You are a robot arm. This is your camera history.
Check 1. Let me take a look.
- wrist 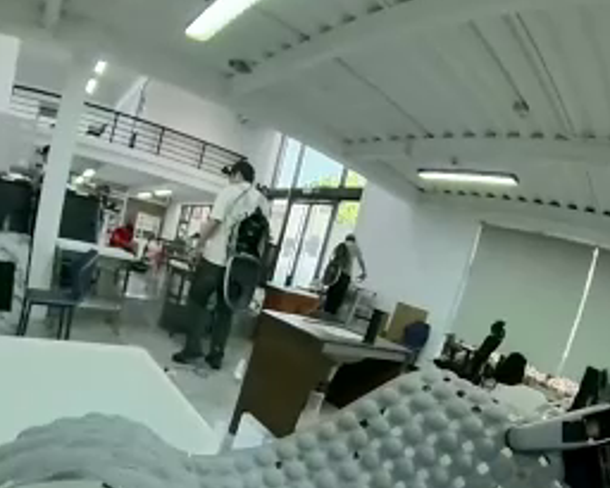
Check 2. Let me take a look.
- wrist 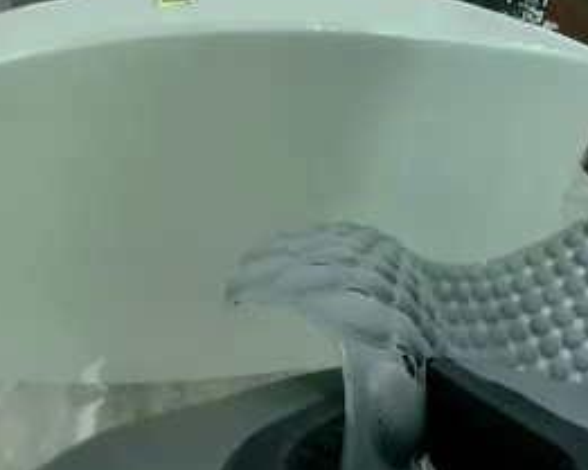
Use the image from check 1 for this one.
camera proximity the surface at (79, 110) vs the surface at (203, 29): The surface at (203, 29)
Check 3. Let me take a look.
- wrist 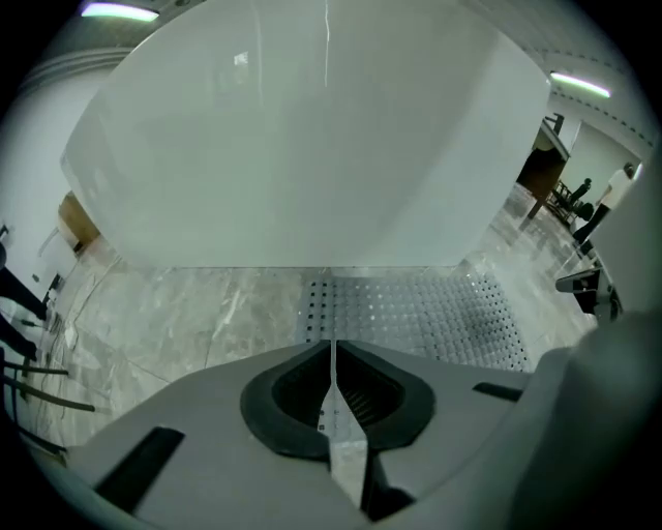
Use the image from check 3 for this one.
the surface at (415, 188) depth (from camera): 0.9 feet
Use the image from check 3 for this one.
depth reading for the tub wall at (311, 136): 0.6 feet
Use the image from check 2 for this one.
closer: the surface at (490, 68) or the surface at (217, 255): The surface at (490, 68)
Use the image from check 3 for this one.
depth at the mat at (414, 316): 1.1 feet
